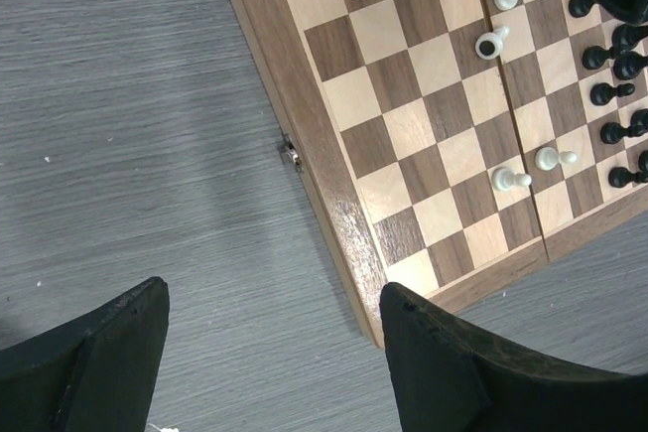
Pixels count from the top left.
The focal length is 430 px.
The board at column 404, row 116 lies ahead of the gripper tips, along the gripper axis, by 15 cm.
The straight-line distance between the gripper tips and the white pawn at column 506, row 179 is 21 cm.
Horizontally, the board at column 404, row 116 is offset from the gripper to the right.
